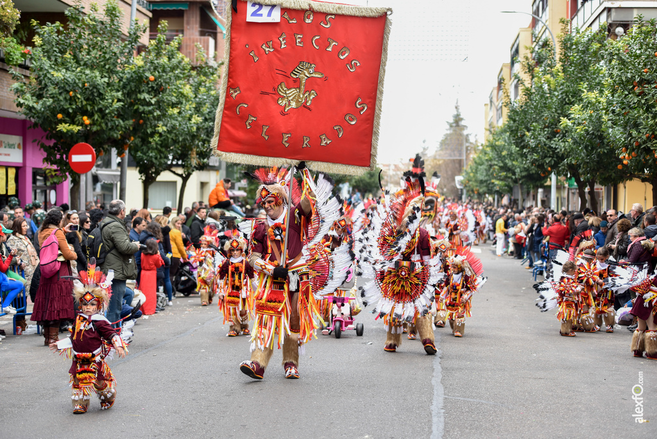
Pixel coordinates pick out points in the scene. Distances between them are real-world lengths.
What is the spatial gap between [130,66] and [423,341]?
1064 cm

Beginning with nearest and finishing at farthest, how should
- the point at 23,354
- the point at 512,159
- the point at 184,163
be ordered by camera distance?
the point at 23,354 < the point at 184,163 < the point at 512,159

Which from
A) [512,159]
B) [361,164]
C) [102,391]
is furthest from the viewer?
[512,159]

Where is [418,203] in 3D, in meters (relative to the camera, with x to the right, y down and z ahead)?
(1.12, -0.20, 9.02)

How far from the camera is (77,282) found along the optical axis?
666cm

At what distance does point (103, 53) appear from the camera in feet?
53.5

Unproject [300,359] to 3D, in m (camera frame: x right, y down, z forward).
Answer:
(-0.33, 1.68, 8.69)

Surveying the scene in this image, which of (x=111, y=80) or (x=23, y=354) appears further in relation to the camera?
(x=111, y=80)

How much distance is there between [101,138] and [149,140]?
2477mm

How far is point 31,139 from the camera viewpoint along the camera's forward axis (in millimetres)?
20891

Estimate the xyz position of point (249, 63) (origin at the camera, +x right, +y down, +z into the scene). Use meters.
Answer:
(-0.81, -1.59, 7.42)

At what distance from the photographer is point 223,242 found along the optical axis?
1120 cm

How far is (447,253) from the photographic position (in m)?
10.8

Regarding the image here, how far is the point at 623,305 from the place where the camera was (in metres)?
12.5

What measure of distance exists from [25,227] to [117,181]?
2414 cm

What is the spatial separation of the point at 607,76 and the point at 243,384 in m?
11.3

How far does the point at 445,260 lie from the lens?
10.3m

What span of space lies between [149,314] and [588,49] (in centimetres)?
1496

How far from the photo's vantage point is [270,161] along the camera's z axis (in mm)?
7344

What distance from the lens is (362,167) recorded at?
7430mm

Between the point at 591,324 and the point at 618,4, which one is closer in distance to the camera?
the point at 591,324

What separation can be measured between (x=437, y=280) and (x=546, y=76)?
16.5 metres
